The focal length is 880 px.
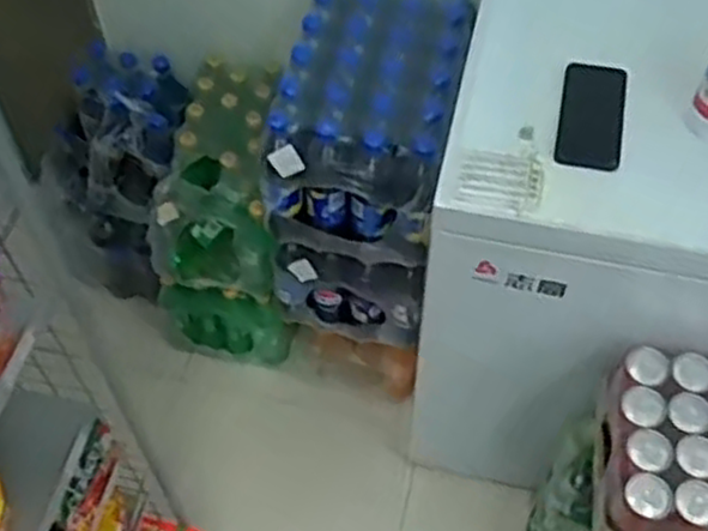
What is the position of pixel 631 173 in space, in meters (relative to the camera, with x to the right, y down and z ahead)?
(0.334, -0.110, 1.051)

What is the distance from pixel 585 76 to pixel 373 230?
14.65 inches

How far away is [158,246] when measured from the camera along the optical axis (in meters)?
1.573

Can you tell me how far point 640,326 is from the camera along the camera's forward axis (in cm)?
114.0

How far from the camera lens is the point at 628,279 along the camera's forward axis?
1.070m

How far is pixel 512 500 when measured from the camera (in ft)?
5.331

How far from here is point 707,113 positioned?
41.03 inches

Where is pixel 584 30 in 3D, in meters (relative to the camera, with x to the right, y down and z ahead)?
(0.305, -0.310, 1.168)

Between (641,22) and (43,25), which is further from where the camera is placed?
(43,25)

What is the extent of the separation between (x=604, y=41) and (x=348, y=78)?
1.213ft

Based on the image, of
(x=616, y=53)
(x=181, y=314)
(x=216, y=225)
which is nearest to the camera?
(x=616, y=53)

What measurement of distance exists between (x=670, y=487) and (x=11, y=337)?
0.745 meters

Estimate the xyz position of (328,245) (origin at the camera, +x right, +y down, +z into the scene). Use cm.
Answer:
(-3.9, -3.1, 136.5)

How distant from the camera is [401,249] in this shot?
4.367 ft

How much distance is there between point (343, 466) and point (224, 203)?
56.8 centimetres

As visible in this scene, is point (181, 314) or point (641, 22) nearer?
point (641, 22)

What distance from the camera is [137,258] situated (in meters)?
1.752

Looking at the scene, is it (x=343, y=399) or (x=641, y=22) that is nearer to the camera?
(x=641, y=22)

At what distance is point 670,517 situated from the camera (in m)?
1.003

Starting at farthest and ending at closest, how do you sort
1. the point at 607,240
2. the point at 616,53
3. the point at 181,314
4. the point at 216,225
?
the point at 181,314, the point at 216,225, the point at 616,53, the point at 607,240

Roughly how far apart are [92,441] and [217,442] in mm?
565

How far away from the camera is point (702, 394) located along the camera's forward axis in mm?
1074

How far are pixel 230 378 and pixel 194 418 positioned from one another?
0.122 m
